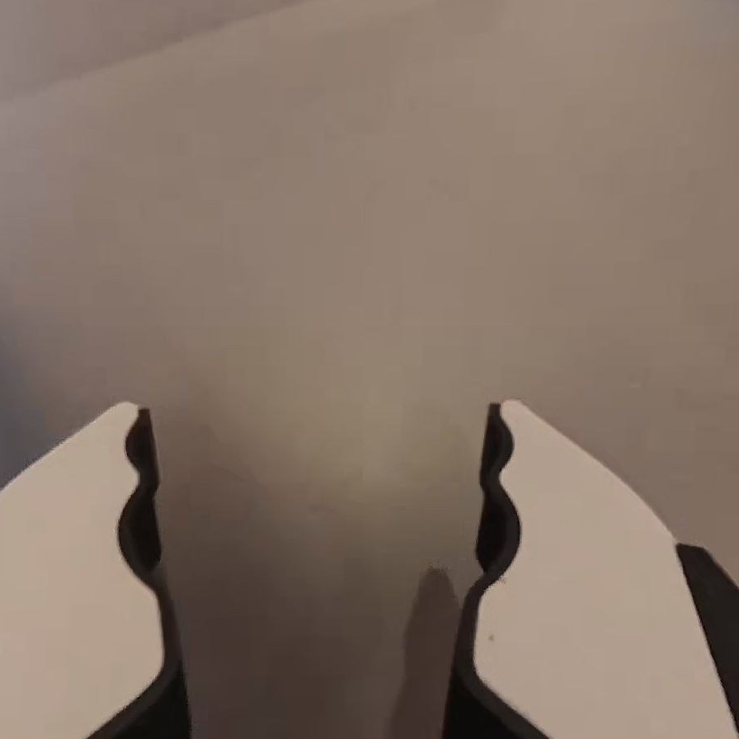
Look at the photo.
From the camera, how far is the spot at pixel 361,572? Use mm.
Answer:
roughly 179 mm
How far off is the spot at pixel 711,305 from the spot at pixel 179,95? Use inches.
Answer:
roughly 7.8 in
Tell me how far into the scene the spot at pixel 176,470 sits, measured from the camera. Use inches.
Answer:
roughly 7.4 in
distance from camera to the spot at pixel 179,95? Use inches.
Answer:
roughly 9.9 in
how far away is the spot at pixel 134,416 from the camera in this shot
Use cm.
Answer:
roughly 11.5 cm
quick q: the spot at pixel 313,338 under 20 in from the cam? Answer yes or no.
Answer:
yes
